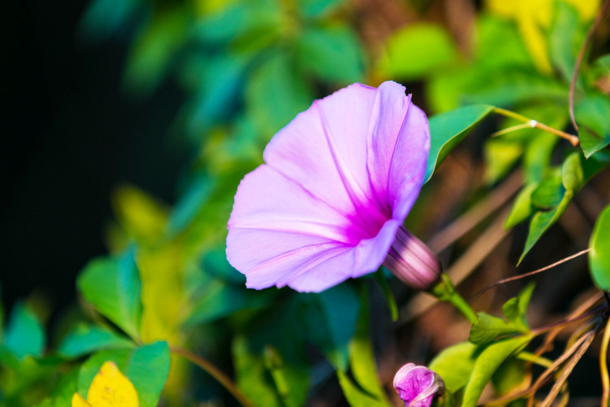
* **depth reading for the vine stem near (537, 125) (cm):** 21
